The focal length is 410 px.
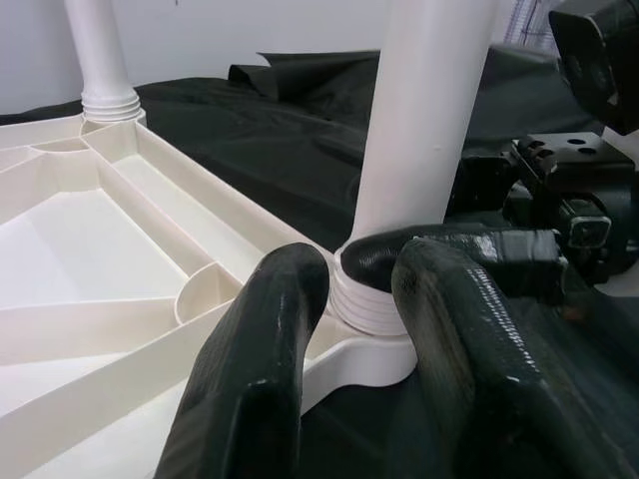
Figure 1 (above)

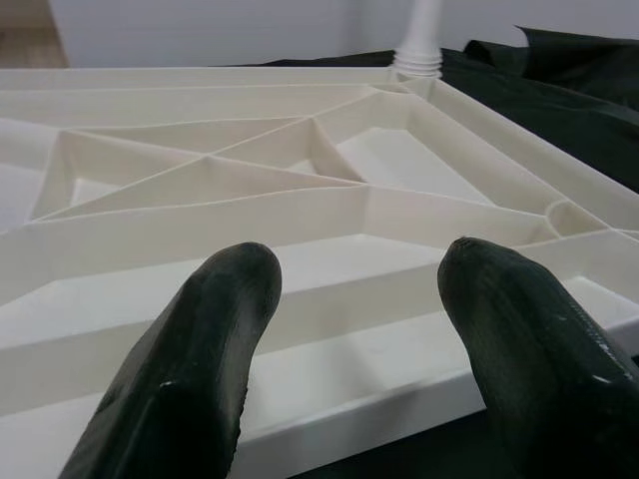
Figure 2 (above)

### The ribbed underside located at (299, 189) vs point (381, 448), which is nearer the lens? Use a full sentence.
In the depth comparison of the ribbed underside located at (299, 189) and point (381, 448), the closer one is point (381, 448).

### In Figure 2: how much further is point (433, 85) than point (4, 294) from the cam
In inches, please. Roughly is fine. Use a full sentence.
Along the optical axis, point (433, 85) is offset behind point (4, 294) by 8 inches.

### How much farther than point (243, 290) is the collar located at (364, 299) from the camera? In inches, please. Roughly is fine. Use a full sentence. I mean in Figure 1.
Taking point (243, 290) as the reference, the collar located at (364, 299) is farther away by 3 inches.

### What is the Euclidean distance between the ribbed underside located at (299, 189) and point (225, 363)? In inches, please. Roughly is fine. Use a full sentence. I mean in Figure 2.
Point (225, 363) lies at a distance from the ribbed underside located at (299, 189) of about 6 inches.

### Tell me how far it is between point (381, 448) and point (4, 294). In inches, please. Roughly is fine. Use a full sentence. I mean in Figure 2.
Taking depth into account, point (381, 448) and point (4, 294) are 6 inches apart.

